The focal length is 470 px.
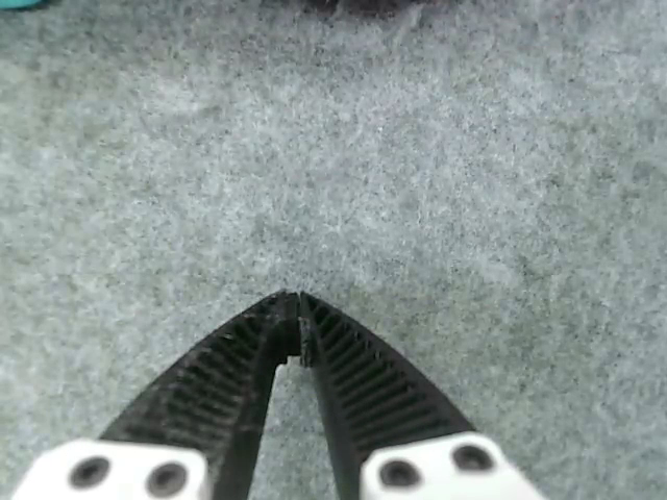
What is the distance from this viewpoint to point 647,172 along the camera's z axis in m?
0.167

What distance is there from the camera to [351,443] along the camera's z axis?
0.273ft

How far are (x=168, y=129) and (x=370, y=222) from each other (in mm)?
81

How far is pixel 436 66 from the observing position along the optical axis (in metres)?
0.172

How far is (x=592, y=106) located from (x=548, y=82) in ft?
0.058

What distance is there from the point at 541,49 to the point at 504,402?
0.413 ft

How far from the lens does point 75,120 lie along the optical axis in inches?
6.84

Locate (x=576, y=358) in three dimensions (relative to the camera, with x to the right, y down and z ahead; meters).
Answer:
(0.086, 0.039, 0.164)

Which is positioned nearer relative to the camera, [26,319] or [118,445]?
[118,445]

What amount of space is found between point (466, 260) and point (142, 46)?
14.1cm

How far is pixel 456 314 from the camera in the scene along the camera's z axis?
0.166 m

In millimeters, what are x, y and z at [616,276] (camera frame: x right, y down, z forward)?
(100, 11, 165)

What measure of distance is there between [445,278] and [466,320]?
0.016m

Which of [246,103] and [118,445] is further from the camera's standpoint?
[246,103]

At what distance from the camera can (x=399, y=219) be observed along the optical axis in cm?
16.9

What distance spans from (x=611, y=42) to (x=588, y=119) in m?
0.030

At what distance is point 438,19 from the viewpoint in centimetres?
17.3

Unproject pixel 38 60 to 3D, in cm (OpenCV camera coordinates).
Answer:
(-10.7, -6.8, 17.5)

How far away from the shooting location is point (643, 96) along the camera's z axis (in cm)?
16.9

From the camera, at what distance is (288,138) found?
6.77 inches
